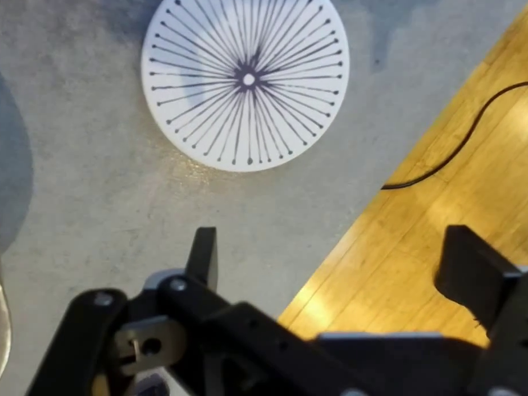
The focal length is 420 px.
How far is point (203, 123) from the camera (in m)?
0.222
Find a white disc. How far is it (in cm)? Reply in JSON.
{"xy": [246, 51], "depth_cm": 20.7}
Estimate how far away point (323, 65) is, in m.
0.216
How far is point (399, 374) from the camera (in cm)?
8.4
